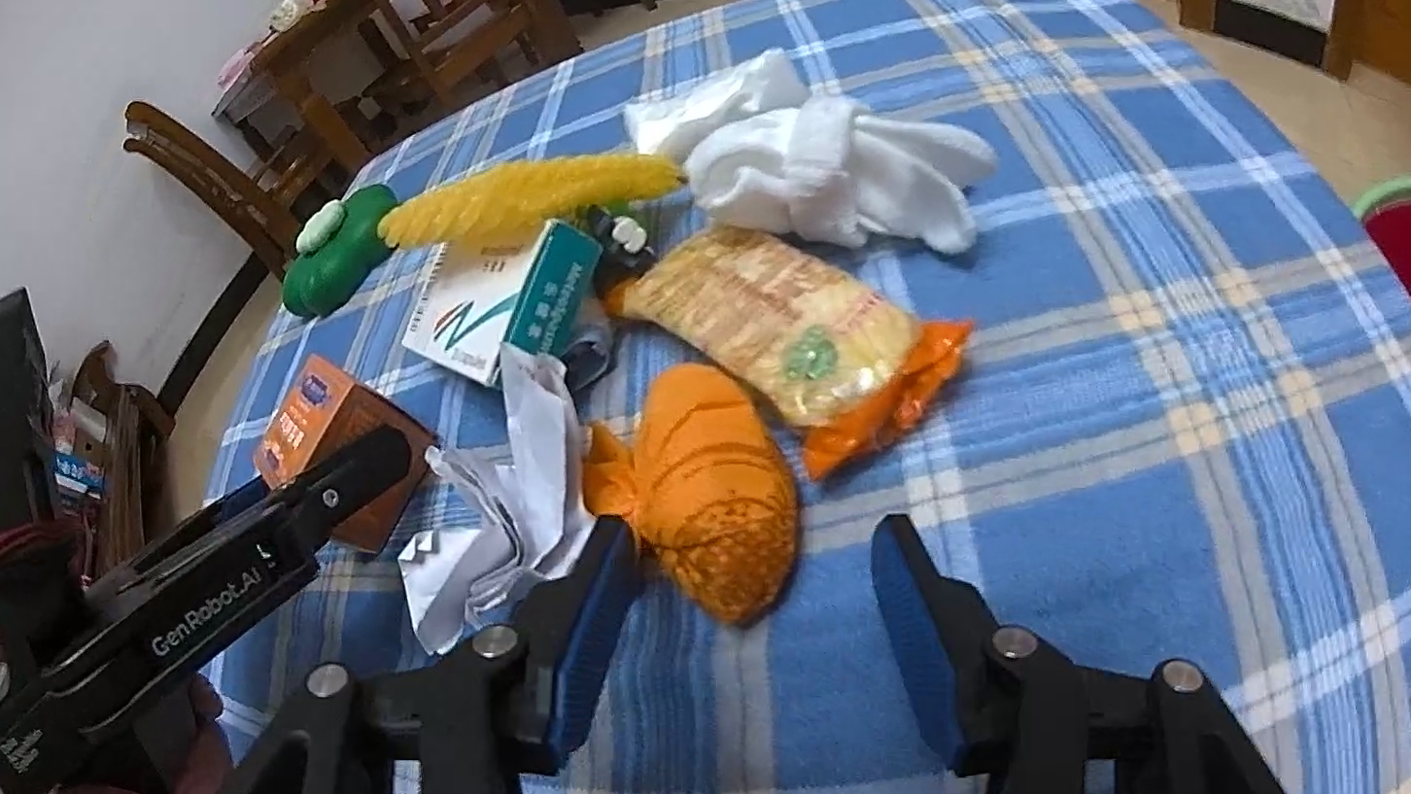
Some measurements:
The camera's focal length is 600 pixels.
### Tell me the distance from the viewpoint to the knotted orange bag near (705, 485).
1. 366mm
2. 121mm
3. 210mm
2.

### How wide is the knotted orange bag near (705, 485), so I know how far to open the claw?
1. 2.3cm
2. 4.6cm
2.

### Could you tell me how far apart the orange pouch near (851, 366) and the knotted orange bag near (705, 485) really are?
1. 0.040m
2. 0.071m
1.

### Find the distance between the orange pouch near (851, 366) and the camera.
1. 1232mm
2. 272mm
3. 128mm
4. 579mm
3.

